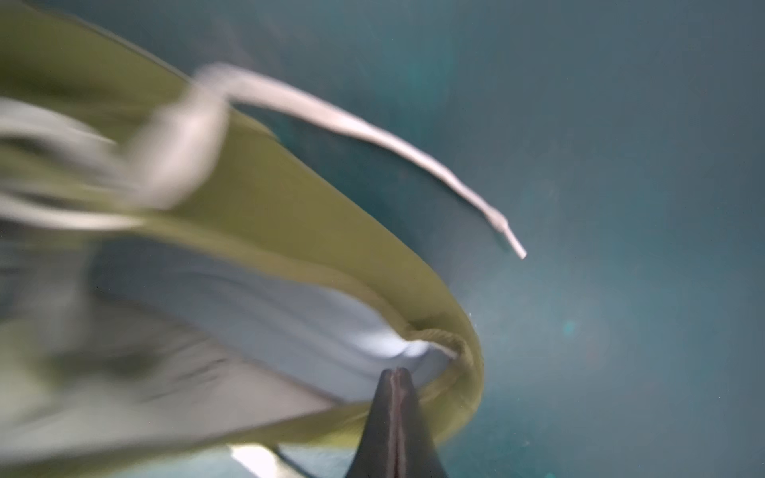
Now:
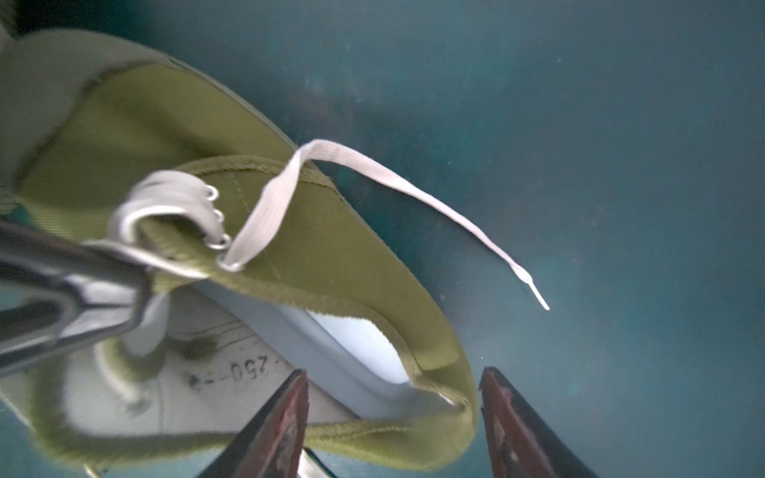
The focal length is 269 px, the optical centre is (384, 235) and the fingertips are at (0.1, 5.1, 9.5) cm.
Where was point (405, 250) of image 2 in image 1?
[370, 204]
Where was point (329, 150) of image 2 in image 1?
[259, 92]
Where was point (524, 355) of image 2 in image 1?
[509, 304]
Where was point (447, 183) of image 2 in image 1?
[401, 120]
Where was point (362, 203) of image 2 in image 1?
[312, 156]
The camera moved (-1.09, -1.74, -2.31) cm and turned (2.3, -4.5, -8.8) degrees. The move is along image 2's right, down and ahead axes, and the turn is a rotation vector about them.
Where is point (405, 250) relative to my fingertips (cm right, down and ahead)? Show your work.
Same point in image 1: (370, 204)
Lens distortion: small, but non-square pixels can throw off triangulation
Depth by eye ≈ 17.9 cm
Right of the camera = (x − centre x) × depth ÷ focal length = (405 − 384) × 17.9 ÷ 269 = 1.4 cm
Down from the camera = (y − centre y) × depth ÷ focal length = (250 − 235) × 17.9 ÷ 269 = 1.0 cm
Offset = (right, down, depth) − fingertips = (1.4, 1.0, 17.9) − (0.1, 5.1, 9.5) = (1.3, -4.1, 8.4) cm
Between the fingers? no
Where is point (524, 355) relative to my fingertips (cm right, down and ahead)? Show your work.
Same point in image 1: (509, 304)
Lens distortion: small, but non-square pixels can throw off triangulation
Depth by eye ≈ 19.3 cm
Right of the camera ≈ 10.0 cm
Down from the camera ≈ 8.1 cm
Offset = (right, down, depth) − fingertips = (10.0, 8.1, 19.3) − (0.1, 5.1, 9.5) = (9.9, 3.0, 9.8) cm
Between the fingers? no
